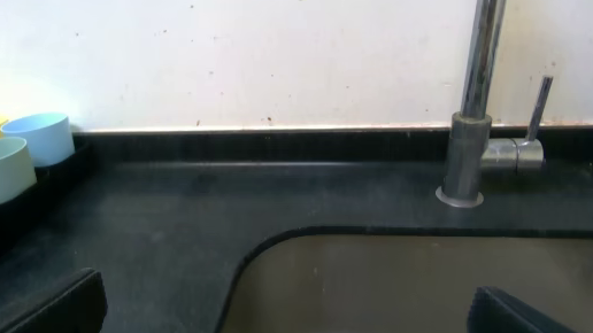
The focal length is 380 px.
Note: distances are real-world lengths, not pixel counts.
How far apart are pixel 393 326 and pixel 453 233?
0.332ft

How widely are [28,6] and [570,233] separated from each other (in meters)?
0.635

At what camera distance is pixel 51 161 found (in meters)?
0.445

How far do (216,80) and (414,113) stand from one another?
248mm

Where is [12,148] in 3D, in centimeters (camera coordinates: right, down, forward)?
(-31.3, -2.0, 40.3)

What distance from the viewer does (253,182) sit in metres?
0.442

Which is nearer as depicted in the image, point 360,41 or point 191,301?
point 191,301

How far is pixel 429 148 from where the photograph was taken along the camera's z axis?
0.452 meters

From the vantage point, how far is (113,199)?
43.2 centimetres

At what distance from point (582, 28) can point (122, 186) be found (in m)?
0.551

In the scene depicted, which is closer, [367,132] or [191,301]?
[191,301]

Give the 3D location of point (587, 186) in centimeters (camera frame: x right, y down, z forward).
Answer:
(30.2, 2.1, 39.2)

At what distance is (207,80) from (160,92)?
66 millimetres

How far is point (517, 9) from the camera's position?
1.325 feet

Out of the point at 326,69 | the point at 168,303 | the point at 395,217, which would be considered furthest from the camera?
the point at 326,69

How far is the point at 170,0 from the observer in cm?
43.2

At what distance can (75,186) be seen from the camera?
0.463 meters

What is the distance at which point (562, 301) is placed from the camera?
0.333m

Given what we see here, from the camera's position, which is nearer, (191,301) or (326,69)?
(191,301)

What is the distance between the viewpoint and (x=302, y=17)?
428mm

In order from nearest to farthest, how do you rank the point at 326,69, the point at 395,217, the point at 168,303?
the point at 168,303 < the point at 395,217 < the point at 326,69

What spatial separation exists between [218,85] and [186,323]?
0.292 m

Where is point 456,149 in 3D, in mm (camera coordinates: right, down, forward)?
(154, -16, 364)
